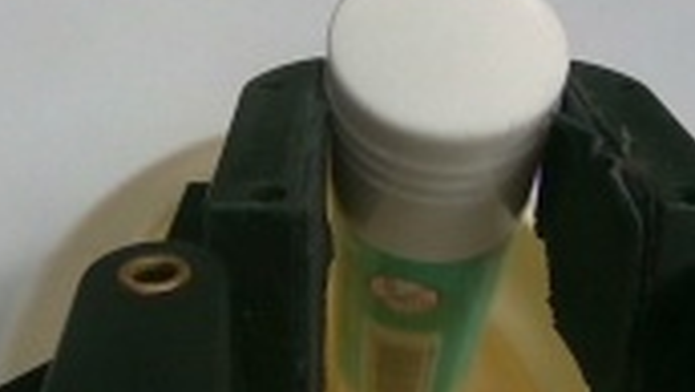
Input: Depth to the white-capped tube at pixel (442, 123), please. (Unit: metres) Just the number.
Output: 0.089
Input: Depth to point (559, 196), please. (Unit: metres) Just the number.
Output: 0.095
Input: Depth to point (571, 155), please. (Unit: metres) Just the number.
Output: 0.092
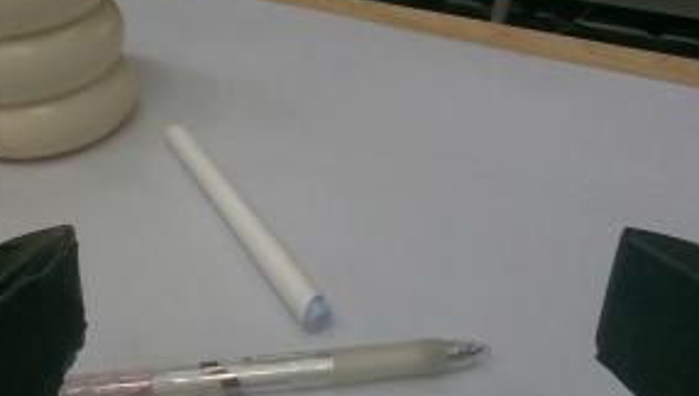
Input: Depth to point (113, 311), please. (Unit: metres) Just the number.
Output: 0.192
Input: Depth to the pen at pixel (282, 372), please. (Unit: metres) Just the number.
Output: 0.169
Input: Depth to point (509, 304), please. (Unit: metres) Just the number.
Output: 0.209
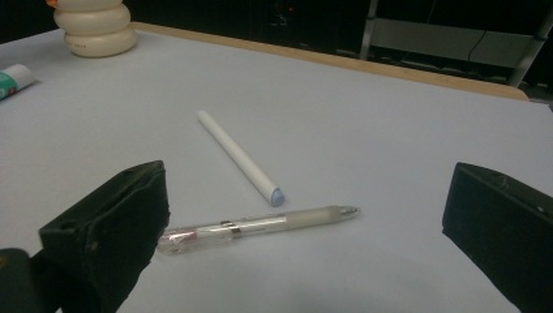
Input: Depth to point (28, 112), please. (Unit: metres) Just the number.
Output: 0.313
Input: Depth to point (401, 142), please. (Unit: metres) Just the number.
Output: 0.272
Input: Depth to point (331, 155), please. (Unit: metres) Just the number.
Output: 0.256
